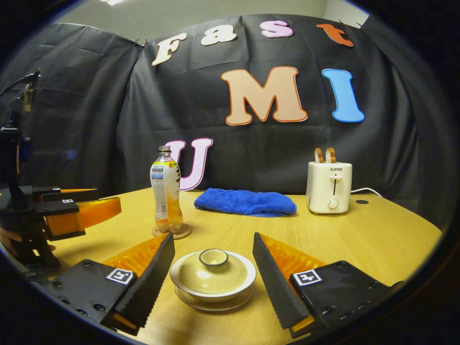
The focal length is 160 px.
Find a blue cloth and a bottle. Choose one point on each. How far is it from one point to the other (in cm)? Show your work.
Blue cloth: pixel (234, 201), depth ≈ 51.4 cm
Bottle: pixel (164, 171), depth ≈ 29.5 cm
Difference across the image ≈ 19.4 cm
Depth difference = 51.4 - 29.5 = 21.9 cm
Distance = √(difference across the image² + depth difference²) = √(19.4² + 21.9²) = 29.3 cm
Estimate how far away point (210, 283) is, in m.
0.11
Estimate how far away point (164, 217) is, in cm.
30.3
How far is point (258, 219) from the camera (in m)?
0.42
